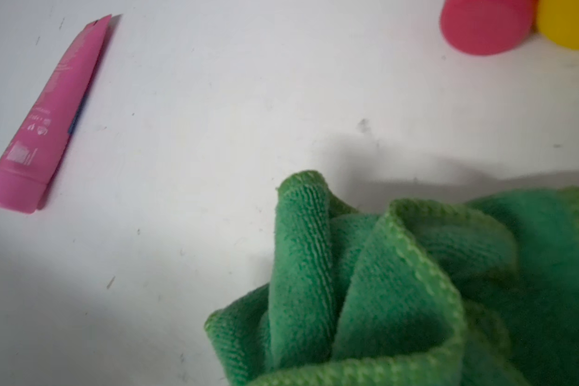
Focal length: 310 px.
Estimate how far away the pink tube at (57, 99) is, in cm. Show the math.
Actual span ≈ 12.7 cm
Edge pixels: (7, 208), (94, 21)
Span in the image = √((94 − 7)² + (208 − 21)²) = 206 px
Distance from the camera = focal length × actual span ÷ span in the image = 310 × 12.7 ÷ 206 = 19.1 cm
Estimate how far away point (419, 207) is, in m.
0.069
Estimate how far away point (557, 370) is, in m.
0.069
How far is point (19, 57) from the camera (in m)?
0.282
